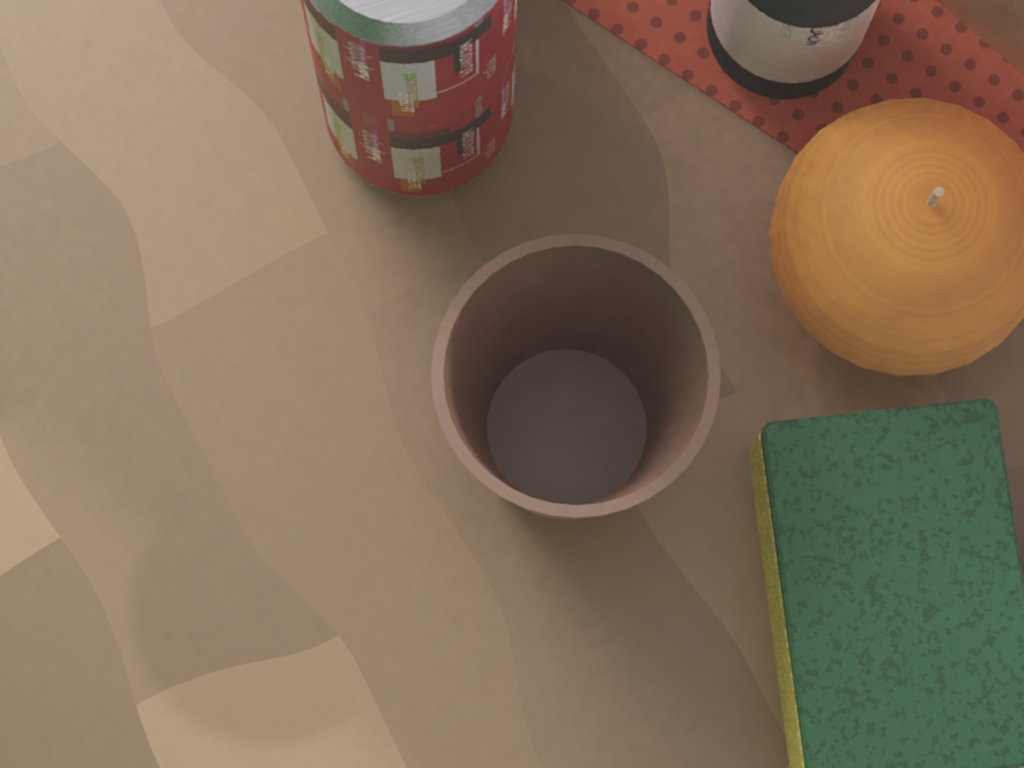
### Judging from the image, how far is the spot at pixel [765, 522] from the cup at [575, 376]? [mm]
It's about 67 mm.

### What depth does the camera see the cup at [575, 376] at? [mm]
Depth: 683 mm.

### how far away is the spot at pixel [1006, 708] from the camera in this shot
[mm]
Somewhere near 633 mm.

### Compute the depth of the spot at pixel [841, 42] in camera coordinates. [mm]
Roughly 662 mm.

